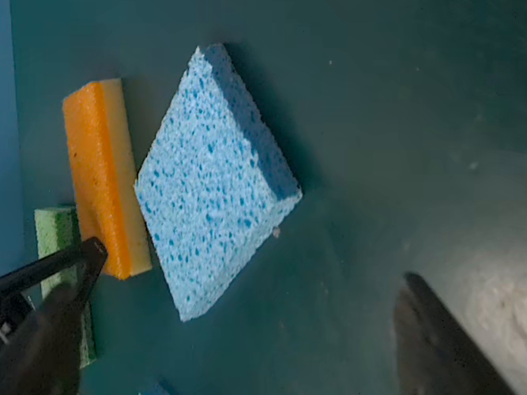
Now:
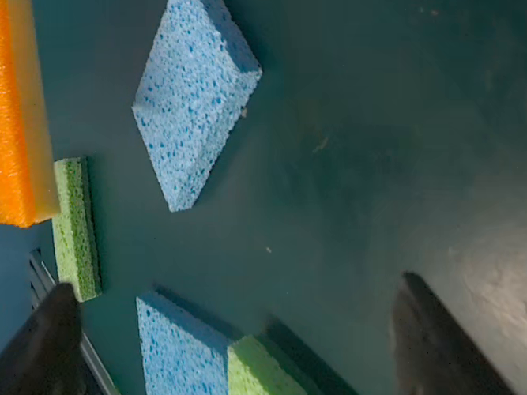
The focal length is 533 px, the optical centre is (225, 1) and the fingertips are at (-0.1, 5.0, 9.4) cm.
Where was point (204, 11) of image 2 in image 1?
[228, 110]
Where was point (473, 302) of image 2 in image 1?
out of view
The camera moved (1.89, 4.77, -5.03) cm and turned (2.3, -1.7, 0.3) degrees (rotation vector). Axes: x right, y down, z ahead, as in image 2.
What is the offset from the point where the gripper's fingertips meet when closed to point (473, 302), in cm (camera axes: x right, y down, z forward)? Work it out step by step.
Match in image 1: out of view, so can't triangulate
Estimated depth ≈ 16.8 cm
Right of the camera ≈ 7.8 cm
Down from the camera ≈ 8.9 cm
Offset = (right, down, depth) − fingertips = (7.8, 8.9, 16.8) − (-0.1, 5.0, 9.4) = (7.9, 3.9, 7.4) cm
Between the fingers? no
